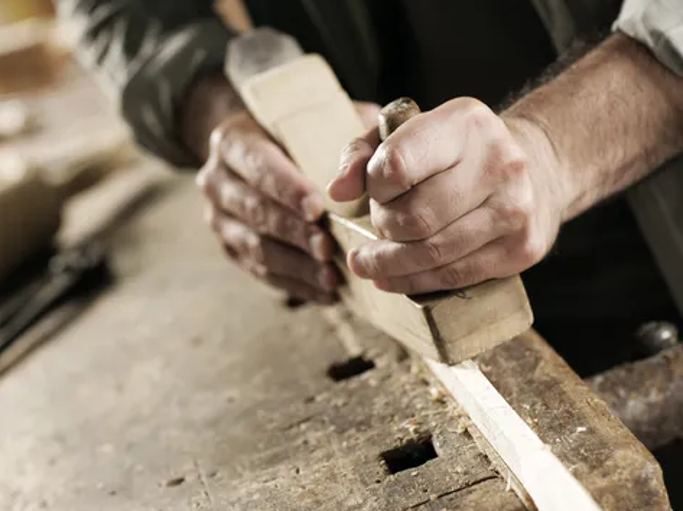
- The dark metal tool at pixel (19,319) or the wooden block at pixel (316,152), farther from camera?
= dark metal tool
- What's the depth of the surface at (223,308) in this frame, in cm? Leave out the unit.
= 74.7
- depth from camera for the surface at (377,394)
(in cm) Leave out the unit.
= 61.1
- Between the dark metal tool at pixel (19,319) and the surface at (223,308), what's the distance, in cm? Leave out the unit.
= 13.0
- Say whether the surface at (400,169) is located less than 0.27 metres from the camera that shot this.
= No.
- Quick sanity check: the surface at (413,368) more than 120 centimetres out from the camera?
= No.
